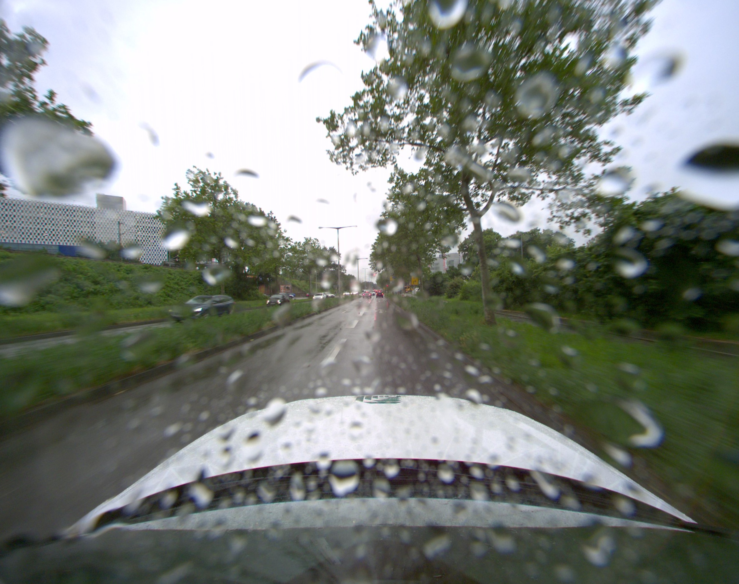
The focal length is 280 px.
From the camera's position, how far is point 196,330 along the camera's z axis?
7360 millimetres

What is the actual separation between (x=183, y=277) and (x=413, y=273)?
38.6m

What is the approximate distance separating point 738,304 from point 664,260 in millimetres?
2404

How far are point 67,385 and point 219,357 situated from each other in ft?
11.2

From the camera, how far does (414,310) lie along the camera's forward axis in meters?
15.0

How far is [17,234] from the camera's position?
254 feet

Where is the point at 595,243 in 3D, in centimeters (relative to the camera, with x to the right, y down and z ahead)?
(918, -194, 1149)

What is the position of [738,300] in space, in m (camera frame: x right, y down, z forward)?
(11.79, 0.32, 8.96)

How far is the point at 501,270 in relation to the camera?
68.0ft

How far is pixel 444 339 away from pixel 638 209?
350 inches

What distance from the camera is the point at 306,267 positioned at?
5360 centimetres

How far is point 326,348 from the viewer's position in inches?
294

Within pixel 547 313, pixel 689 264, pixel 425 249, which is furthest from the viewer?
pixel 425 249

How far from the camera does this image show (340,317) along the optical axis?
16.7 meters

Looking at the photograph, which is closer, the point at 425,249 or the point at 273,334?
the point at 273,334

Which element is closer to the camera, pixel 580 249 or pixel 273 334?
pixel 273 334

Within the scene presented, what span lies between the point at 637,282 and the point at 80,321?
22.2 metres

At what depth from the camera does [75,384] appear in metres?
3.93

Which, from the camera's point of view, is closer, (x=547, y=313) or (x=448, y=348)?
(x=448, y=348)

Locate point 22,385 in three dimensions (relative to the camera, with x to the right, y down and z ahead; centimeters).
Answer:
(-417, 111, 327)

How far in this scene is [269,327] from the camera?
35.9 feet

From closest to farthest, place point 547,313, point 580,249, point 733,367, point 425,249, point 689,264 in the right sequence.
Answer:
point 733,367, point 689,264, point 580,249, point 547,313, point 425,249

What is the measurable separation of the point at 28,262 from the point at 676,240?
43.9 m
